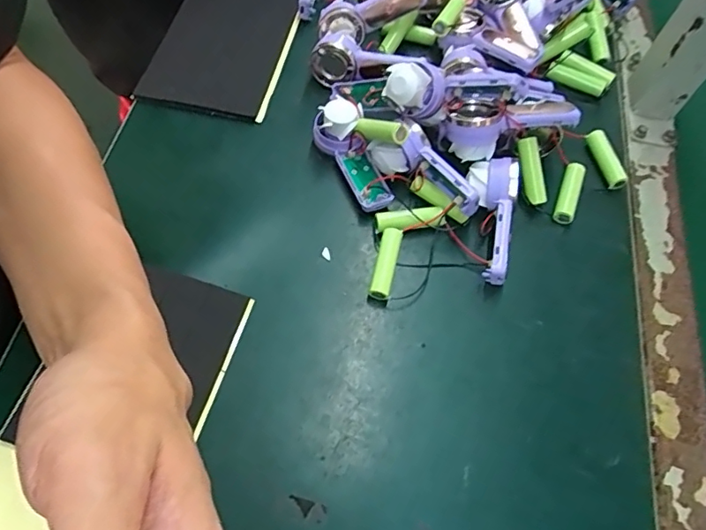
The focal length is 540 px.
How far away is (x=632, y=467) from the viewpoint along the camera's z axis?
0.33m

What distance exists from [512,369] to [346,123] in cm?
21.3

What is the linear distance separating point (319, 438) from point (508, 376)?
130 mm

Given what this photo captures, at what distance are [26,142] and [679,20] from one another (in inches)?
17.95

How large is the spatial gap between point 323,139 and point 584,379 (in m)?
0.25

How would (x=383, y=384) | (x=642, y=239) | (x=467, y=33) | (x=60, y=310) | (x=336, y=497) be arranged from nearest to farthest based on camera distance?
(x=60, y=310) < (x=336, y=497) < (x=383, y=384) < (x=642, y=239) < (x=467, y=33)

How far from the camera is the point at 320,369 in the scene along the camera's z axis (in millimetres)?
340

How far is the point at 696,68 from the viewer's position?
0.42 meters

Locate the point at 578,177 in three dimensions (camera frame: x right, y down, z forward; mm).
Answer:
(174, -67, 414)

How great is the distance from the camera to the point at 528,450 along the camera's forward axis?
32.7 centimetres

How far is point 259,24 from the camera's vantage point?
1.925ft

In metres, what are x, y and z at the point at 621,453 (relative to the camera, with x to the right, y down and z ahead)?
(0.164, 0.115, 0.328)

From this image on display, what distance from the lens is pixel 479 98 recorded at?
1.325ft

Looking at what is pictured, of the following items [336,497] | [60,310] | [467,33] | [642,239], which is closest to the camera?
[60,310]

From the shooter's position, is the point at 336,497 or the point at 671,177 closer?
the point at 336,497

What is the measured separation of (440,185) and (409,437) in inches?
7.24

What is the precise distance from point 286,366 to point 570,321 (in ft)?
0.65

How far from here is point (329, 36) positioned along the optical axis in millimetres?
448

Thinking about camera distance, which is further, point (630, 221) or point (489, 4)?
point (489, 4)

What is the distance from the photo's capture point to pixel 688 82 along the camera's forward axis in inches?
17.02

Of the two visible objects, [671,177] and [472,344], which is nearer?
[472,344]

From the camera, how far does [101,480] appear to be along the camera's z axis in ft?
0.49

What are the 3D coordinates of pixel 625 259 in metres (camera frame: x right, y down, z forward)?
(0.199, -0.004, 0.394)
